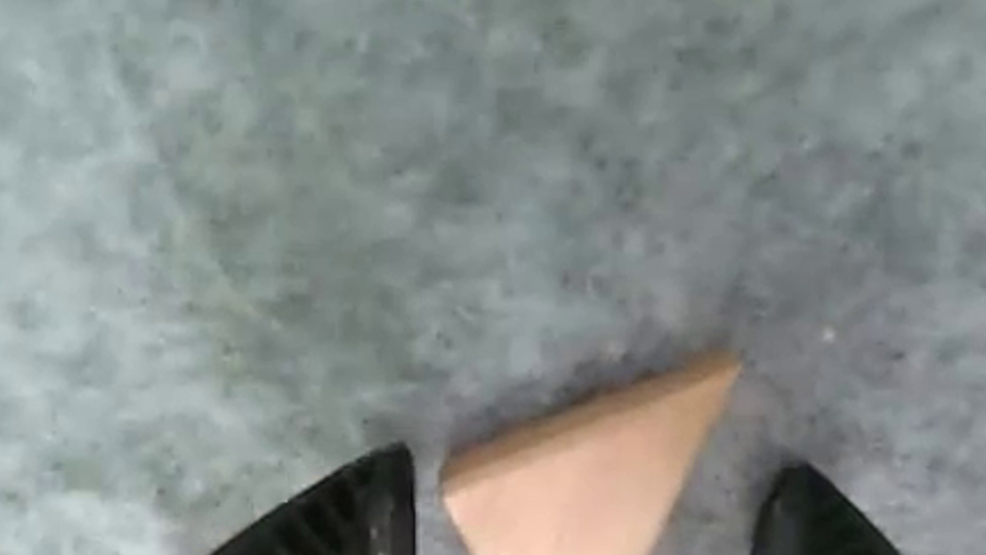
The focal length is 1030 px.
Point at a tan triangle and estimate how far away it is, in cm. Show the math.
Position in the image: (558, 503)
Edge pixels: (469, 452), (656, 542)
Span in the image = √((656 − 469)² + (542 − 452)²) = 208 px
Physical span ≈ 2.5 cm
Distance from the camera = focal length × physical span ÷ span in the image = 1030 × 2.5 ÷ 208 = 12.4 cm
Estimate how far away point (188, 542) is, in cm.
13.2
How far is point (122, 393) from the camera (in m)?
0.12
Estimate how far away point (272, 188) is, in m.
0.11
